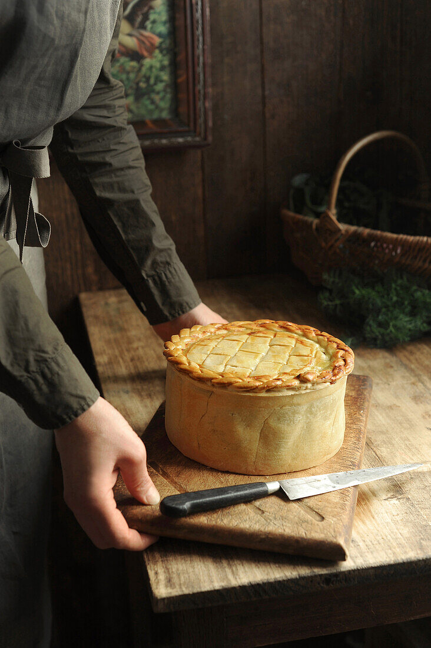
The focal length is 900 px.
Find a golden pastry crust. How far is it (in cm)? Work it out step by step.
Location: (259, 356)
Edges: (163, 351), (352, 360)
Apparent span = √((352 − 163)² + (360 − 351)²) = 189 px
True span ≈ 21.1 cm
Depth = focal length × true span / apparent span = 900 × 21.1 / 189 = 100.5 cm
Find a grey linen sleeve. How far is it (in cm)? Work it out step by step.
Location: (120, 201)
Edges: (118, 19), (165, 320)
Apparent span = √((165 − 118)² + (320 − 19)²) = 305 px
True span ≈ 38.8 cm
Depth = focal length × true span / apparent span = 900 × 38.8 / 305 = 114.5 cm
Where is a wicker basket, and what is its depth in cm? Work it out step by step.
Location: (354, 239)
Edges: (291, 253), (430, 207)
Apparent span = √((430 − 291)² + (253 − 207)²) = 146 px
True span ≈ 23.2 cm
Depth = focal length × true span / apparent span = 900 × 23.2 / 146 = 143.0 cm
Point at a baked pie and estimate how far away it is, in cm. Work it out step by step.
Location: (256, 396)
Edges: (166, 392), (342, 399)
Apparent span = √((342 − 166)² + (399 − 392)²) = 176 px
True span ≈ 18.7 cm
Depth = focal length × true span / apparent span = 900 × 18.7 / 176 = 95.6 cm
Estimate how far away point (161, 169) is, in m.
1.601
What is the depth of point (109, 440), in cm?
85.7
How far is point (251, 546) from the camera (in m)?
0.869
